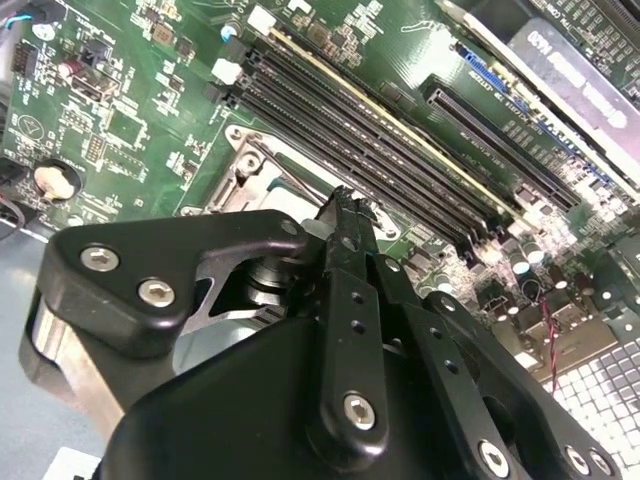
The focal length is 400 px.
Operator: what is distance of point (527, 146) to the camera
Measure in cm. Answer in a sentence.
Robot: As far as I can tell, point (527, 146) is 17.6 cm from the camera.
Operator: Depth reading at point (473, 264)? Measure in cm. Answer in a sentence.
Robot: The distance from the camera to point (473, 264) comes out to 19.6 cm.
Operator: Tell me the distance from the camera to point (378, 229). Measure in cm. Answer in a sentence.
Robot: From the viewpoint of this photo, point (378, 229) is 20.8 cm away.
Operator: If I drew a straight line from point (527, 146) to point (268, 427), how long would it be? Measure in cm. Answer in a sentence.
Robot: Point (527, 146) and point (268, 427) sit about 16.9 cm from each other.
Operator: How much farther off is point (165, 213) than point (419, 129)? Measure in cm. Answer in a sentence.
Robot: Along the depth axis, point (165, 213) lies beyond point (419, 129) by 4.1 cm.
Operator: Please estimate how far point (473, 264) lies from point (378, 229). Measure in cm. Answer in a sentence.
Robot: The distance of point (473, 264) from point (378, 229) is about 5.0 cm.
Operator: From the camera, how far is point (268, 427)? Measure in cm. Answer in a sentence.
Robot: Looking through the camera, point (268, 427) is about 6.1 cm away.
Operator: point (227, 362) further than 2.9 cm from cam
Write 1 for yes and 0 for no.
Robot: 1
